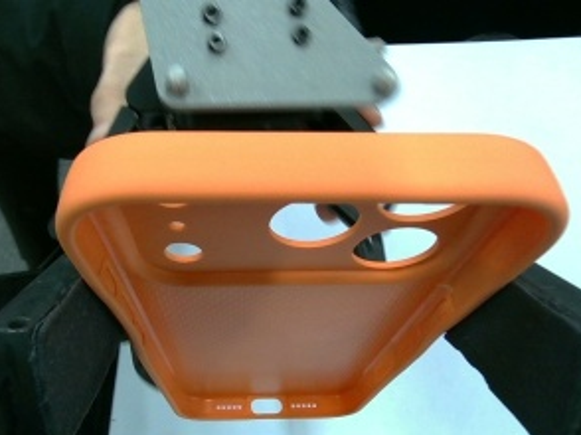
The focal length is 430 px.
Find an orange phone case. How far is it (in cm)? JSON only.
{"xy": [275, 325], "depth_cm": 9.8}
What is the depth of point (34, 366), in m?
0.063
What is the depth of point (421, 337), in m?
0.095
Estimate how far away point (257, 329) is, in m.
0.100
